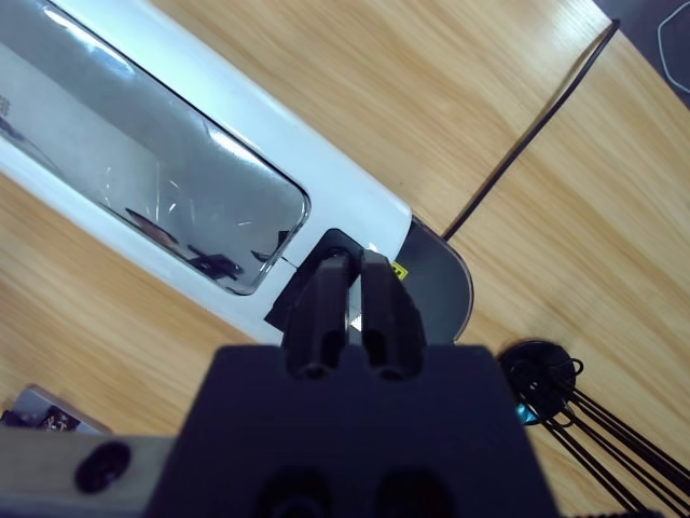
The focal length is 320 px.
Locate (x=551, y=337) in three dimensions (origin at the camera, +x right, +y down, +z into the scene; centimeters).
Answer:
(23.7, 7.6, 38.3)

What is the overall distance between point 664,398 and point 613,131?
354 millimetres

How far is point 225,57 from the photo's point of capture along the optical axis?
11.93 inches

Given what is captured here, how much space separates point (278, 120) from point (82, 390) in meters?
0.401

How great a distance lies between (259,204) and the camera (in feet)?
0.391

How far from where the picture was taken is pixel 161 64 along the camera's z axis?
0.116m

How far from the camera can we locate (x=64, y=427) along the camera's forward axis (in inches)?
13.13

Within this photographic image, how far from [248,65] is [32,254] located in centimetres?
29.2

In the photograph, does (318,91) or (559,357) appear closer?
(318,91)

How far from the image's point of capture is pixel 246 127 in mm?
122

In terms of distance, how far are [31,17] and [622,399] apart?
0.608m

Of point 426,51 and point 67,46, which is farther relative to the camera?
point 426,51

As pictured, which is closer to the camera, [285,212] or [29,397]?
[285,212]

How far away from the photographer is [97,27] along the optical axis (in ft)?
0.362

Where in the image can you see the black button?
(323, 254)

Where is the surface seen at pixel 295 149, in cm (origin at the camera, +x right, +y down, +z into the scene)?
(-2.3, -5.0, 12.9)

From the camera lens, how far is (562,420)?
40.6 centimetres

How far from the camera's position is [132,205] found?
11.8 centimetres
